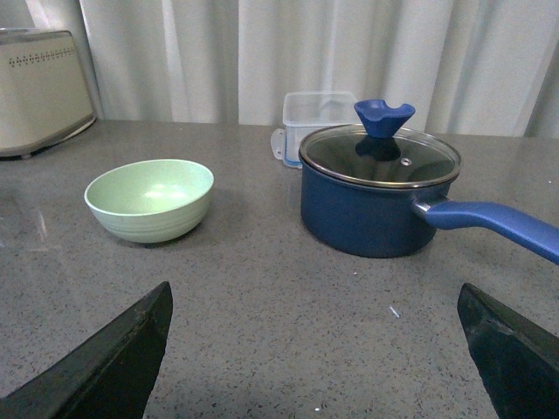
1. Relative to my gripper, is the long handle located at column 538, row 236 on the left or the right?
right
2. how far from the green bowl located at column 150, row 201 are the gripper tips right now
Measure in metres. Leave out the unit.
0.376
3. Along the gripper's pointing direction, how far is the fingertip plane from the long handle located at column 538, row 236, in metres? Leave out the unit.
0.116
